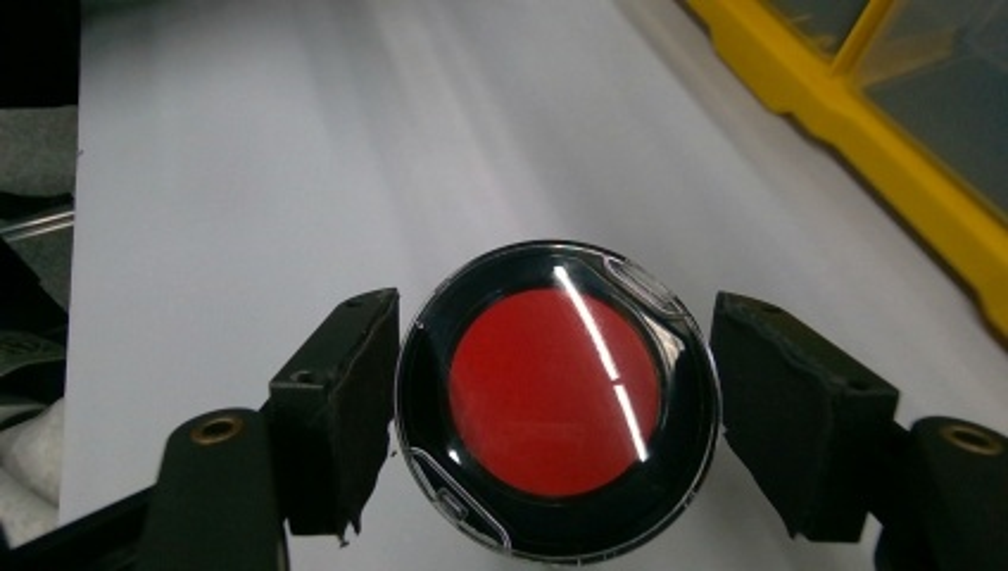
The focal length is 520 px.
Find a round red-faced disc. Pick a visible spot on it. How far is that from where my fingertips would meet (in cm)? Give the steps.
Where the fingertips would meet: at (543, 325), depth ≈ 11.2 cm
Round red-faced disc: at (555, 396), depth ≈ 8.2 cm
Forward = object depth - fingertip depth = 8.2 - 11.2 = -3.0 cm
Right of the fingertips ≈ -0.1 cm
Down from the fingertips ≈ 0.9 cm
Straight-line distance = √(forward² + right² + down²) = √((-3.0)² + (-0.1)² + 0.9²) = 3.1 cm
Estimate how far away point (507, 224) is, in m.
0.21
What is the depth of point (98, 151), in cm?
23.6
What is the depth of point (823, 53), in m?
0.21
